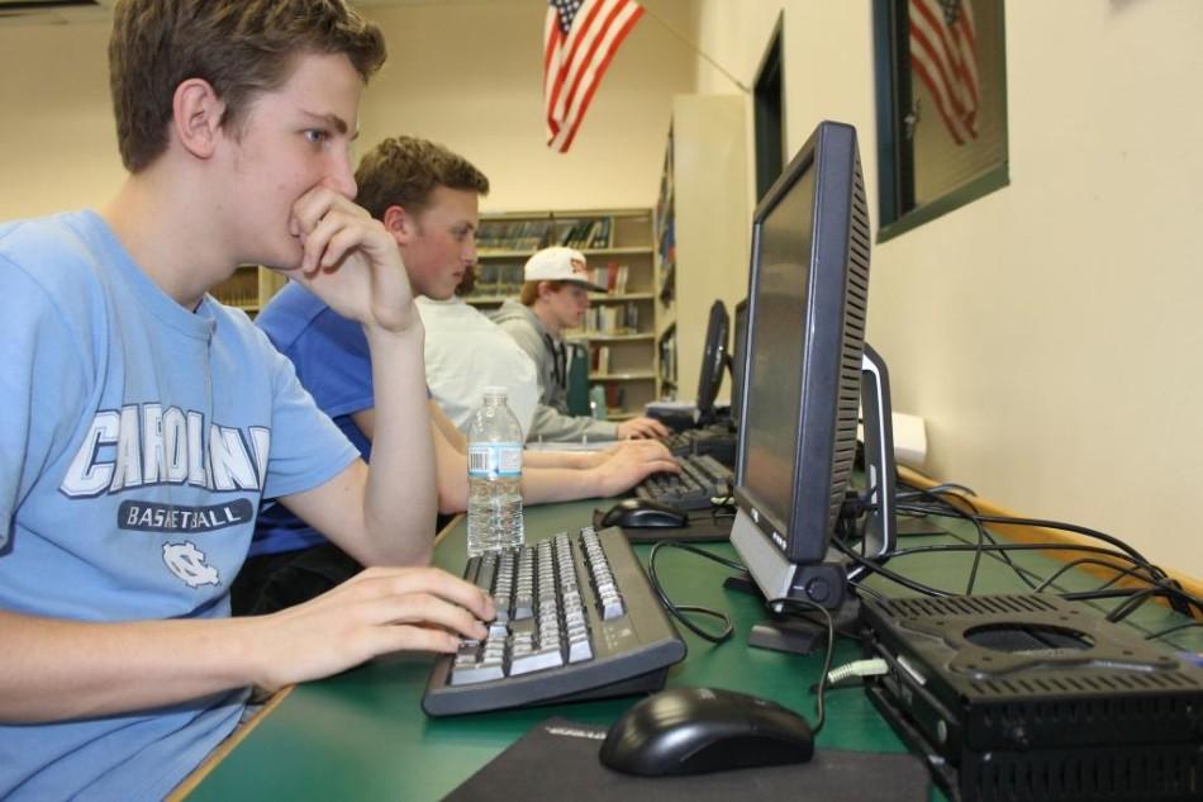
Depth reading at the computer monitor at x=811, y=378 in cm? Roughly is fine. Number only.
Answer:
71
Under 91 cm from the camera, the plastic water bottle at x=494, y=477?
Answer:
no
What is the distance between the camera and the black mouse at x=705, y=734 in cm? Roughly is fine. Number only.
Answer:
58
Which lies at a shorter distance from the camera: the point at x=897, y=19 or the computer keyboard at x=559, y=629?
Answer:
computer keyboard at x=559, y=629
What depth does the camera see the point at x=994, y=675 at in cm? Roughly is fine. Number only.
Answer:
57
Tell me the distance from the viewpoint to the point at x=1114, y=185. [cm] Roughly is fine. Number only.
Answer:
104
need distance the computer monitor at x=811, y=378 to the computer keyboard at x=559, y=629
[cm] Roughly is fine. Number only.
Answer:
23
